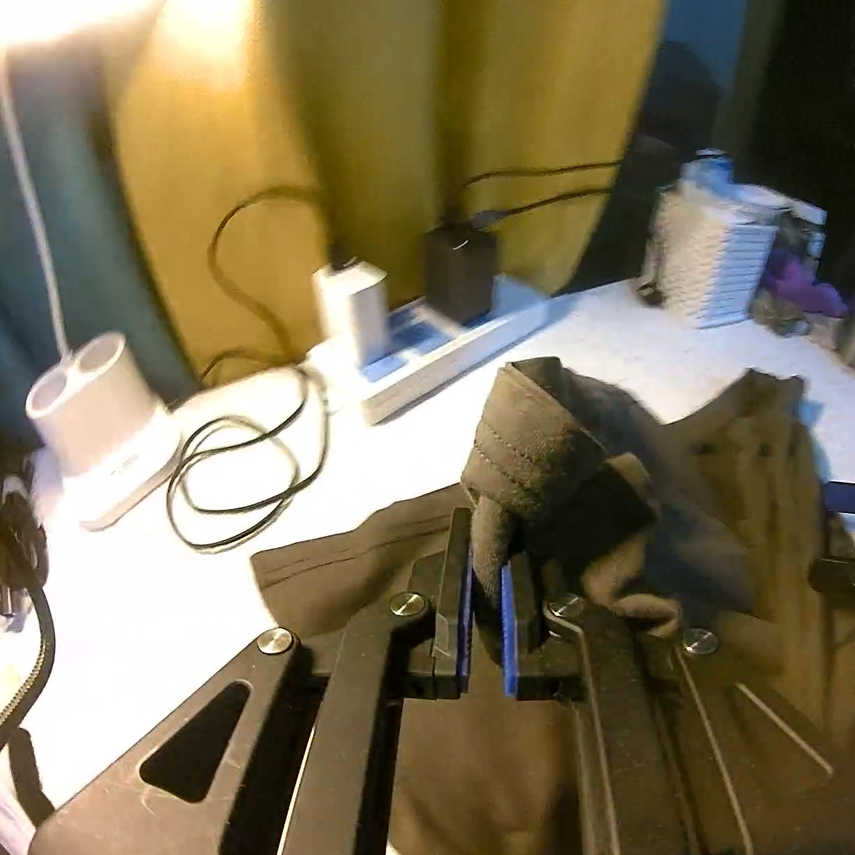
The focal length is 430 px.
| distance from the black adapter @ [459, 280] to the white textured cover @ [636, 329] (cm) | 18 |
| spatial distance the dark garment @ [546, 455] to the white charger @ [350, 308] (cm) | 19 |
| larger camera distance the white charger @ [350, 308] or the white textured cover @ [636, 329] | white textured cover |
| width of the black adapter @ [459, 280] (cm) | 5 |
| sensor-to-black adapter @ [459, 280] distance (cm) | 28 |
